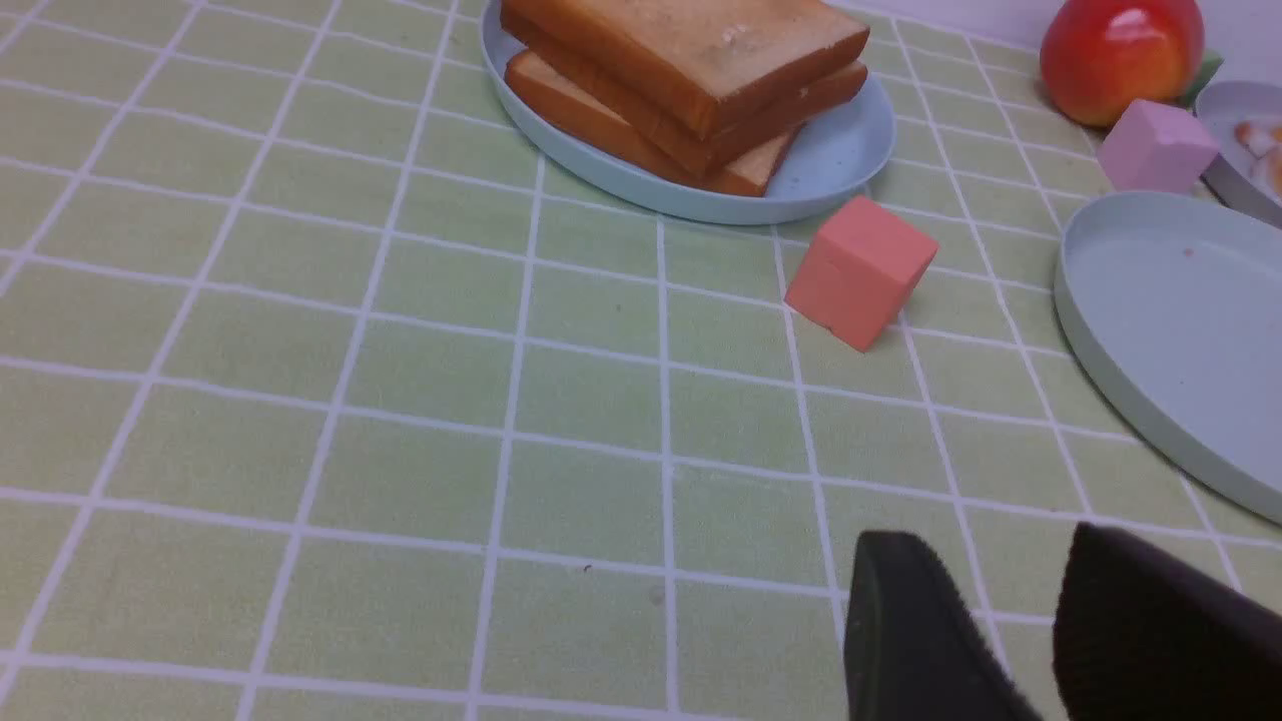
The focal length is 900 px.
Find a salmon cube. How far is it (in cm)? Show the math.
Location: (859, 269)
Edges: (824, 327), (894, 215)
Size in the image = √((894 − 824)² + (327 − 215)²) = 132 px
True size ≈ 4.8 cm
Depth = focal length × true size ÷ size in the image = 900 × 4.8 ÷ 132 = 32.7 cm
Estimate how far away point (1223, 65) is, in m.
0.552
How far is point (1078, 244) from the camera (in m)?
0.412
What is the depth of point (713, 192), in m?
0.344
